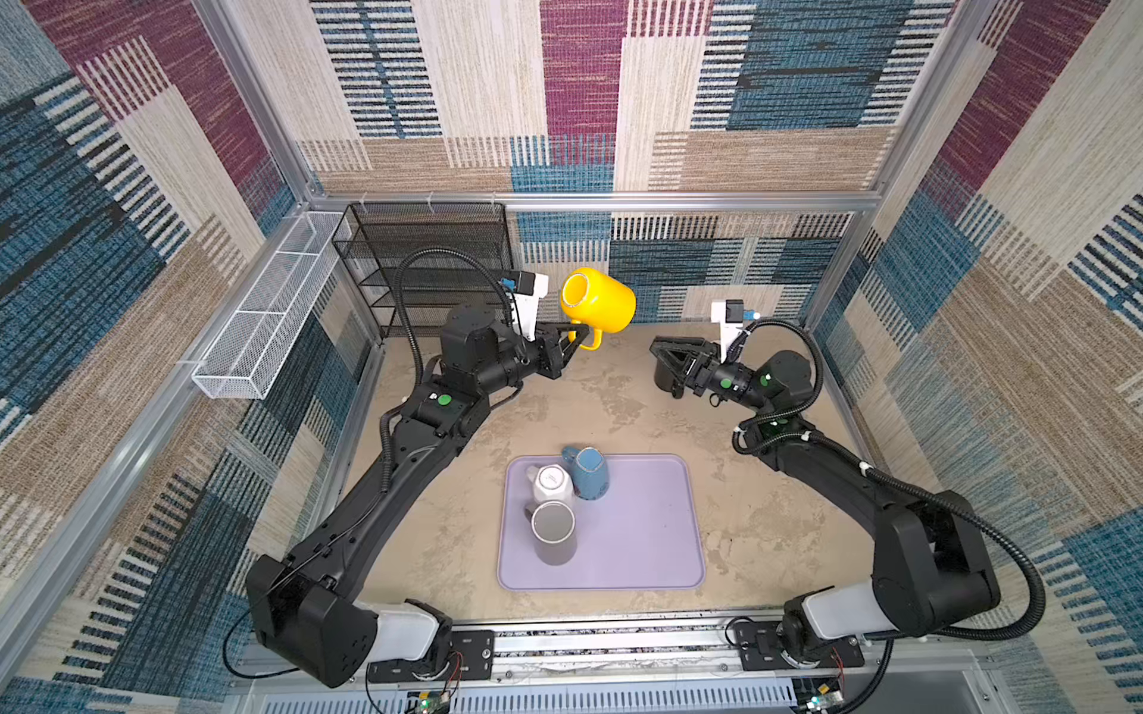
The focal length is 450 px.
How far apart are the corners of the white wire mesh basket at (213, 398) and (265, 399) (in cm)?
7.5
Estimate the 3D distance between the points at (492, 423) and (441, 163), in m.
0.564
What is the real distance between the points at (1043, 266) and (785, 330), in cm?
35.9
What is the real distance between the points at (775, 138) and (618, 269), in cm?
43.1
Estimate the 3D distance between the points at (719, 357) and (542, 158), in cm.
54.8
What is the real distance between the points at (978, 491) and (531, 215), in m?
0.983
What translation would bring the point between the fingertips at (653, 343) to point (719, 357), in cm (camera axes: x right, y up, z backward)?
8.9, -2.4, 4.9
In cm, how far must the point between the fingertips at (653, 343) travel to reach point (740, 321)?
13.5
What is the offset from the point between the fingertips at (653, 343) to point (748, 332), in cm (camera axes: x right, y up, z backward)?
13.1, 1.2, 5.5
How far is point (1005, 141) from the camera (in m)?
0.687
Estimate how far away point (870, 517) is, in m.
0.493
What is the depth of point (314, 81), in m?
0.790
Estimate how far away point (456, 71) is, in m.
0.781
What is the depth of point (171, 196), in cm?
64.1
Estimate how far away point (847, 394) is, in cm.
112.0
